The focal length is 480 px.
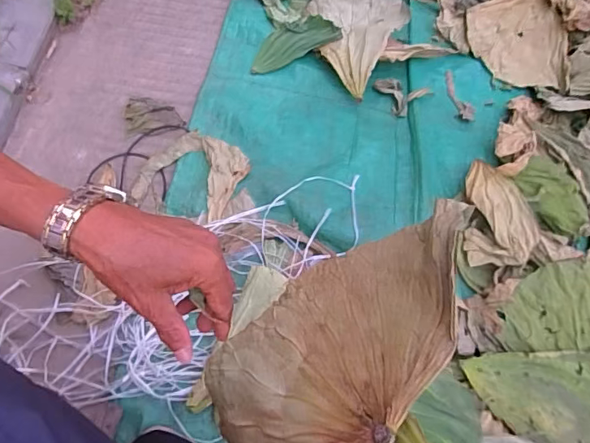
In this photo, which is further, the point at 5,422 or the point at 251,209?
the point at 251,209

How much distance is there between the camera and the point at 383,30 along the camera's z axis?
0.951 m

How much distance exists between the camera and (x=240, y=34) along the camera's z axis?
0.967m

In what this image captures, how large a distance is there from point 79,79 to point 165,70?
16.4cm

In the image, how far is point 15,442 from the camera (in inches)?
11.82

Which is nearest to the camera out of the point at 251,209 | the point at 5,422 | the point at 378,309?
the point at 5,422

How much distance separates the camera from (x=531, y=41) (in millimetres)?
1015

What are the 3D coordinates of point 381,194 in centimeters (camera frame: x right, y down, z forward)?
(15.0, -4.7, 85.3)

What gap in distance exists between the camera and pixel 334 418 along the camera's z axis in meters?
0.315

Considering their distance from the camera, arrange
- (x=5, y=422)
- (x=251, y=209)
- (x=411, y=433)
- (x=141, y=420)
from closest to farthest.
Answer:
(x=411, y=433), (x=5, y=422), (x=141, y=420), (x=251, y=209)

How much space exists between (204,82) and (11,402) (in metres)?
0.727

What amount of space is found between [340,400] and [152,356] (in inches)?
17.65

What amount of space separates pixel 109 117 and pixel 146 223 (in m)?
0.644

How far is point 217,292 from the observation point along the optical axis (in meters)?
0.321

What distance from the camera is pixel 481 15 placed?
0.997 m

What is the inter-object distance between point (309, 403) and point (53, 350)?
1.668 ft

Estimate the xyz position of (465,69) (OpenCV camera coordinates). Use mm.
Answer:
(348, -312, 1009)

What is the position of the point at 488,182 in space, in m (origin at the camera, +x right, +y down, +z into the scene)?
(0.333, -0.067, 0.851)

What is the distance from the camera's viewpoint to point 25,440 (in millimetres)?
303

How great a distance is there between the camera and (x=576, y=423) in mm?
697

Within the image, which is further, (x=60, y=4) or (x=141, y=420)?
(x=60, y=4)

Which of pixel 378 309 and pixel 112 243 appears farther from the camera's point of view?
pixel 378 309

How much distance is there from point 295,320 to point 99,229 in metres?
0.197
